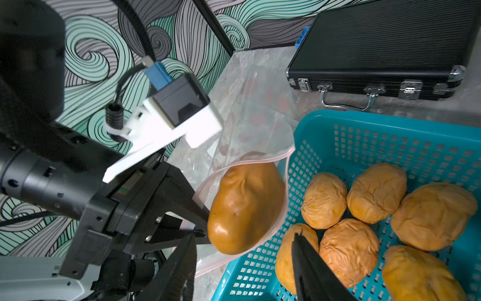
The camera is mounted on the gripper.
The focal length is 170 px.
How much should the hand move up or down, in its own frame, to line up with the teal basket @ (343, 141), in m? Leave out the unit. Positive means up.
-0.032
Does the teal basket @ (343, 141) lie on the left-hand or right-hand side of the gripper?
right
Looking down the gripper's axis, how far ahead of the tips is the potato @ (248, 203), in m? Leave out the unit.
0.038
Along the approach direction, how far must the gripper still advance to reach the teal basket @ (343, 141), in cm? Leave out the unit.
20.8
